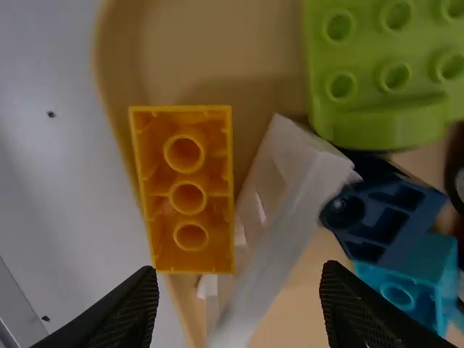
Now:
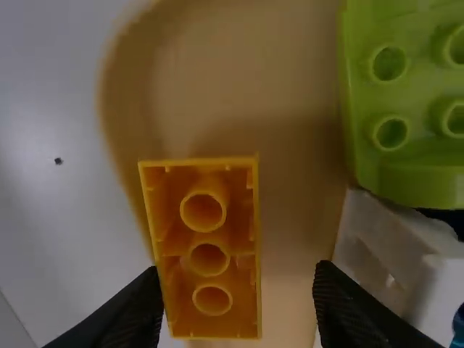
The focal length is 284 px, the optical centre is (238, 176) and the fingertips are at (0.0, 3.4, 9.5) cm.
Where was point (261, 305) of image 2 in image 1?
[234, 240]
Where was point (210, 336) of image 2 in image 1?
[189, 270]
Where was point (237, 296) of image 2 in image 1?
[212, 235]
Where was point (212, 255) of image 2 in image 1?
[191, 196]
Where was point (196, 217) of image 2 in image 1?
[178, 160]
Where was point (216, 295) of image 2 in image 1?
[195, 234]
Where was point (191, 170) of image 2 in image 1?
[175, 121]
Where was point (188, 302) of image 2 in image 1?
[169, 240]
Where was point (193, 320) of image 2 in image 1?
[174, 256]
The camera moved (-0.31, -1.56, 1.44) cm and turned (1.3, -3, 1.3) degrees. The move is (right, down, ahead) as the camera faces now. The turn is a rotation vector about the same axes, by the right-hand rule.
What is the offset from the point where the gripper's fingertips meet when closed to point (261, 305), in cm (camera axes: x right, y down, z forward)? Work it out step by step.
Match in image 1: (234, 240)
Lens distortion: small
With the camera's turn undone = (234, 240) rotated by (-1.3, 3, -1.3) degrees = (250, 247)
Parallax in y = 247 − 305 = -58 px
Pixels from centre = 247 − 176 = 71 px
Depth = (focal length × move down − pixels from centre × move ahead) ÷ parallax = (284 × (-1.56) − 71 × 1.44) ÷ (-58) = (-443.04 − 102.24) ÷ (-58) = -545.28 ÷ (-58) = 9.4 cm
Right of the camera = (x − centre x) × depth ÷ focal length = (261 − 238) × 9.4 ÷ 284 = 0.8 cm
Down from the camera = (y − centre y) × depth ÷ focal length = (305 − 176) × 9.4 ÷ 284 = 4.3 cm
From the fingertips = (right, down, depth) − fingertips = (0.8, 4.3, 9.4) − (0.0, 3.4, 9.5) = (0.8, 0.9, -0.1) cm
Between the fingers? yes
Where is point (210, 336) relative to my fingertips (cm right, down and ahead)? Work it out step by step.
Match in image 1: (189, 270)
Lens distortion: small
With the camera's turn undone = (189, 270) rotated by (-1.3, 3, -1.3) degrees = (206, 277)
Parallax in y = 277 − 336 = -59 px
Pixels from centre = 277 − 176 = 101 px
Depth = (focal length × move down − pixels from centre × move ahead) ÷ parallax = (284 × (-1.56) − 101 × 1.44) ÷ (-59) = (-443.04 − 145.44) ÷ (-59) = -588.48 ÷ (-59) = 10.0 cm
Right of the camera = (x − centre x) × depth ÷ focal length = (210 − 238) × 10.0 ÷ 284 = -1.0 cm
Down from the camera = (y − centre y) × depth ÷ focal length = (336 − 176) × 10.0 ÷ 284 = 5.6 cm
From the fingertips = (right, down, depth) − fingertips = (-1.0, 5.6, 10.0) − (0.0, 3.4, 9.5) = (-1.0, 2.2, 0.5) cm
Between the fingers? no
